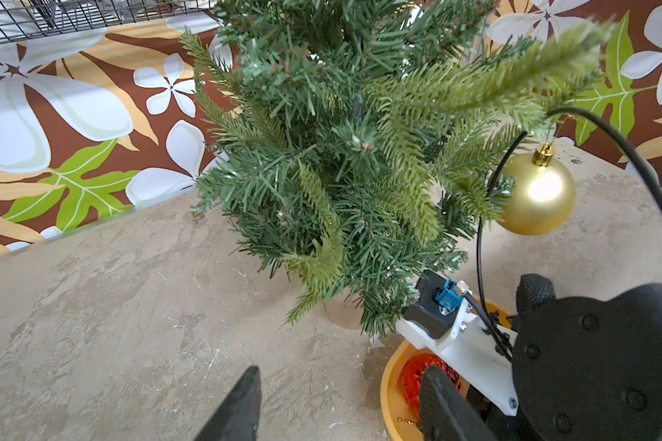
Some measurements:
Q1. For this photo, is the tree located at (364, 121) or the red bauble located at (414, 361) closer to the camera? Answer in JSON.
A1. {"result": "tree"}

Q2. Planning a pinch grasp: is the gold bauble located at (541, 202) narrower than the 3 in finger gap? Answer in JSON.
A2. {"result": true}

